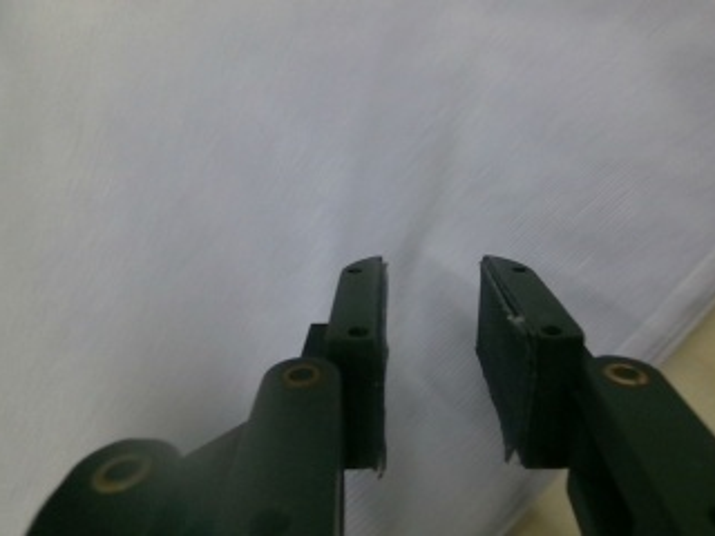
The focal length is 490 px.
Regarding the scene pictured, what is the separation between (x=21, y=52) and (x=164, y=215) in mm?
127

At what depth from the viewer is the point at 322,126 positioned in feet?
0.565

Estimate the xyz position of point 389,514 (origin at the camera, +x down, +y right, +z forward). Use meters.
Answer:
(0.063, 0.008, 0.123)

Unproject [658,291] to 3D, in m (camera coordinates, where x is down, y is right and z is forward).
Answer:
(0.006, 0.081, 0.125)

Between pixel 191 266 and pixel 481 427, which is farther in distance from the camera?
pixel 191 266

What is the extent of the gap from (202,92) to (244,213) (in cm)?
6.0

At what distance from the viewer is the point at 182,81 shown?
0.645 ft

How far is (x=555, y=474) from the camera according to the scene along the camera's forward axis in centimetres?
10.8

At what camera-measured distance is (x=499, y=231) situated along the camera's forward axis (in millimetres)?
140

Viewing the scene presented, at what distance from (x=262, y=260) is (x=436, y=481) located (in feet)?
0.269

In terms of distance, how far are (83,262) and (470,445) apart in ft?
0.456

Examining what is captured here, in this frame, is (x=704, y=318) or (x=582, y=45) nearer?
(x=704, y=318)

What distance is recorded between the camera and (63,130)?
0.663 ft

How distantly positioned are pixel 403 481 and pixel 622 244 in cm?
8.8

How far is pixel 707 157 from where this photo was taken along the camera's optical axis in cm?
13.7

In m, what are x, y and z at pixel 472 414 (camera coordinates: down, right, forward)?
(0.038, 0.030, 0.123)

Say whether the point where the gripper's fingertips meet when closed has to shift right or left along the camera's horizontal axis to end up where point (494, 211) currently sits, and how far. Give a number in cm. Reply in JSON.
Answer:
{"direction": "right", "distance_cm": 2.5}

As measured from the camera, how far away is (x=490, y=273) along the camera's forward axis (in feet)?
0.312

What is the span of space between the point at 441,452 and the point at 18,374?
5.03 inches

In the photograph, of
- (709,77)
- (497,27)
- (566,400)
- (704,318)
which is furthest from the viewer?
(497,27)

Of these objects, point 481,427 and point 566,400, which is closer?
point 566,400

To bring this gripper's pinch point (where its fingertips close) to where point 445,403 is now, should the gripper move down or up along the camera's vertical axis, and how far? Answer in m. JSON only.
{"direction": "down", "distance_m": 0.029}

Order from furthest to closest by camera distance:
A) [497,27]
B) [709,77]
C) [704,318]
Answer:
[497,27]
[709,77]
[704,318]

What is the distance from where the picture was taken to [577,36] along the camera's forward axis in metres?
0.166

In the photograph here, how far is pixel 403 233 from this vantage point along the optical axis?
149 millimetres

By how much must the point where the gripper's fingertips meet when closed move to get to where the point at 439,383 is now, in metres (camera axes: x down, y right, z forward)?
(0.024, 0.005, 0.015)

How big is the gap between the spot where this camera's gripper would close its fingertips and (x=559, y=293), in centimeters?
3.8
